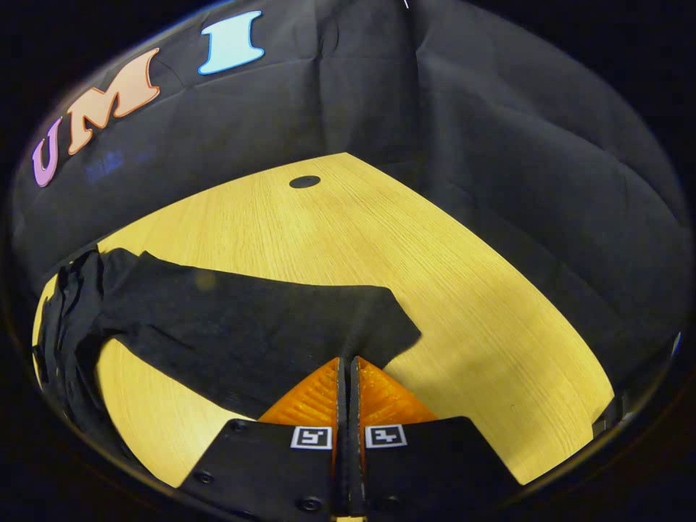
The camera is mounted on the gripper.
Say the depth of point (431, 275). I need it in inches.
8.8 in
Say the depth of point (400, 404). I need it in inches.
3.4 in
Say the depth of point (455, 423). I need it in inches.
2.4 in
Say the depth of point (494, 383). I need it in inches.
5.3 in
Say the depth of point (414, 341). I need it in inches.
6.7 in
